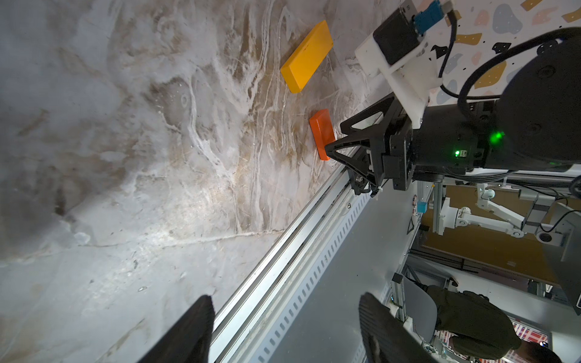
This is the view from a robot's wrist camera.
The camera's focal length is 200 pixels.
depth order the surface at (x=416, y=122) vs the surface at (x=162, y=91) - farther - The surface at (x=416, y=122)
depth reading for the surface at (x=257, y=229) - 0.236 m
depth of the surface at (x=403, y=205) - 0.658 m
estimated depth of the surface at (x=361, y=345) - 0.547 m
